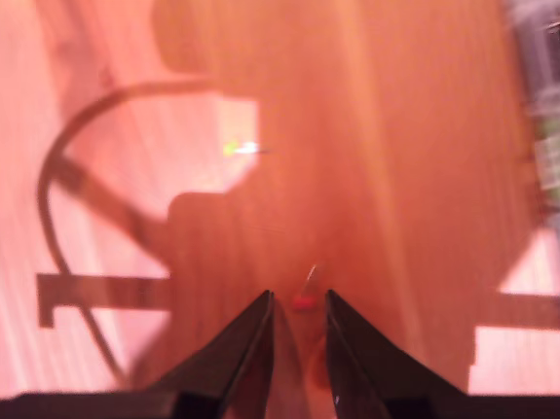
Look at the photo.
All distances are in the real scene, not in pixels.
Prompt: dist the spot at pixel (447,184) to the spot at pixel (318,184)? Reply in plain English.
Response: It's about 3.7cm.

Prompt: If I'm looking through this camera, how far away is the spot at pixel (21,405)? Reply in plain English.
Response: I'd say 5.6cm.

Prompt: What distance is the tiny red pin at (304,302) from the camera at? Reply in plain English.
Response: 13.4cm, roughly.

